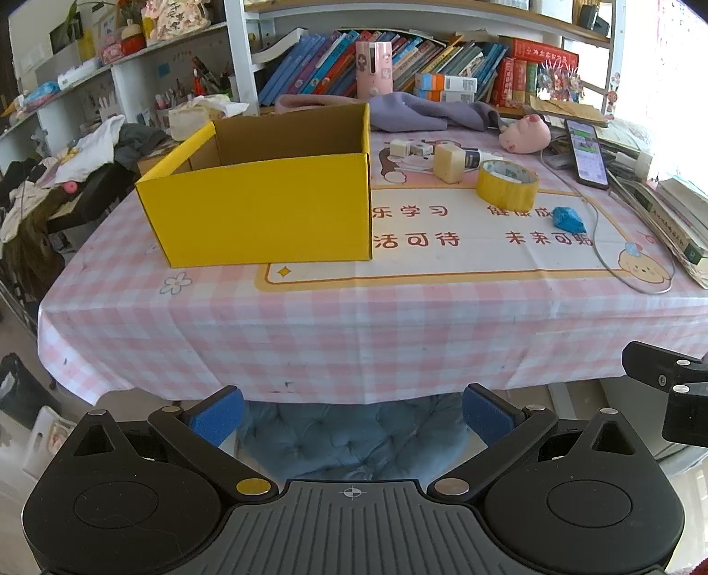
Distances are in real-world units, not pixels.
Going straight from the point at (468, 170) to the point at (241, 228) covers 14.8 inches.
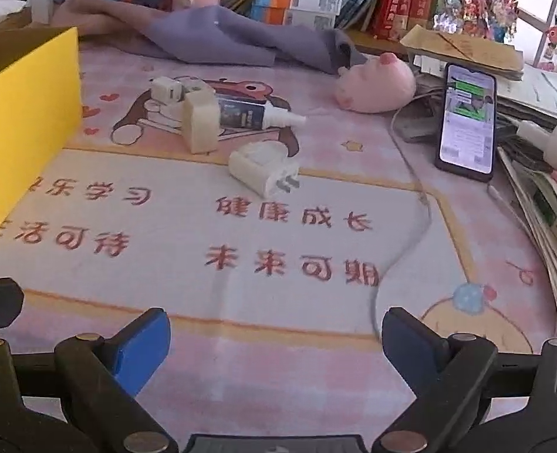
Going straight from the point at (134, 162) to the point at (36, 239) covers 5.2 inches.
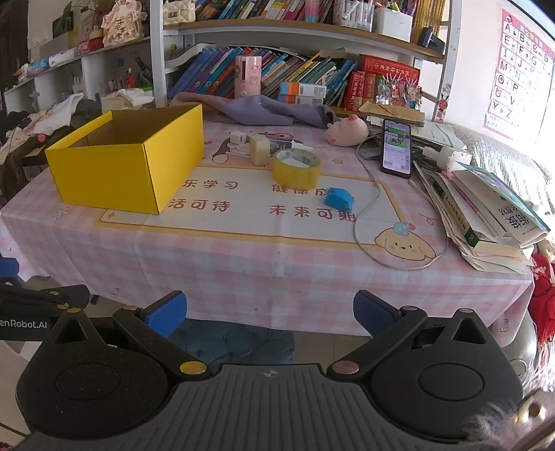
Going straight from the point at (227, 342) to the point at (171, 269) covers 25.4 inches.
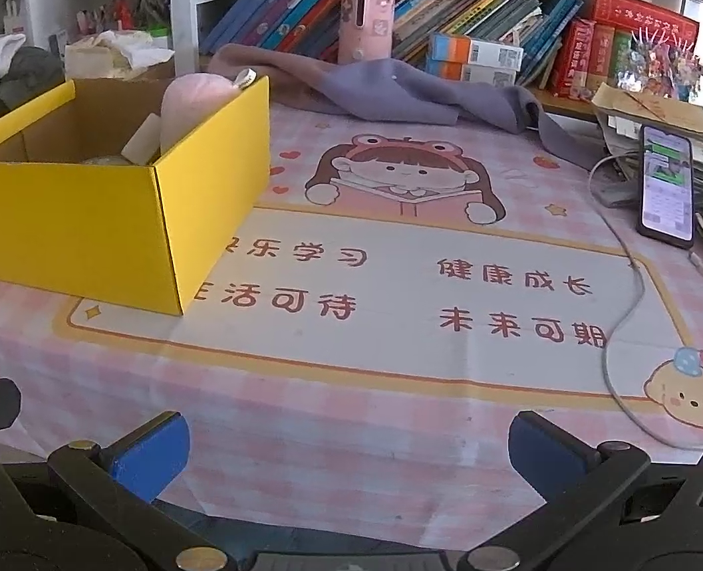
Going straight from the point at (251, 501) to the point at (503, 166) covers 18.4 inches.
